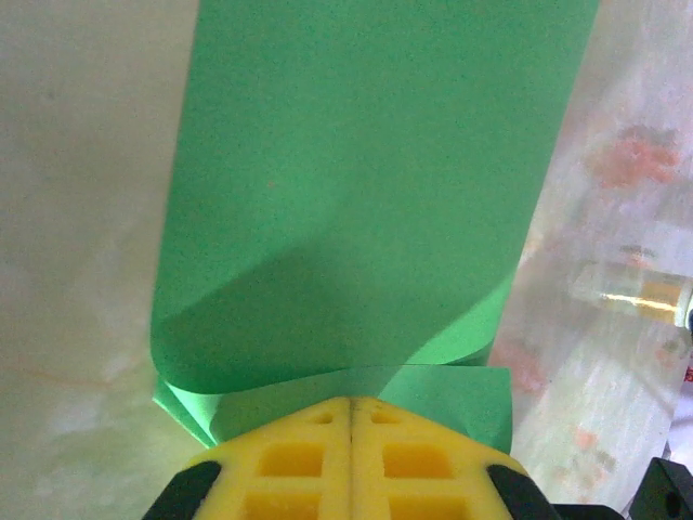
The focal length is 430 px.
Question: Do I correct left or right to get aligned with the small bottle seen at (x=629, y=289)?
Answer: Looks like right.

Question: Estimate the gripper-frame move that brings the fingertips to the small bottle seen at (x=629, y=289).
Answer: The gripper should go 0.157 m right, 0.059 m down and 0.136 m forward.

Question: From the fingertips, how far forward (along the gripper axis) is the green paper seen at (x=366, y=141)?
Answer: Estimated 0.014 m.

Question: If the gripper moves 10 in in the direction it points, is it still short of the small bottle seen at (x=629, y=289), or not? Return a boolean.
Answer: false

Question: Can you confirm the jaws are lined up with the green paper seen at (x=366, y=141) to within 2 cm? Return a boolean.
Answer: false

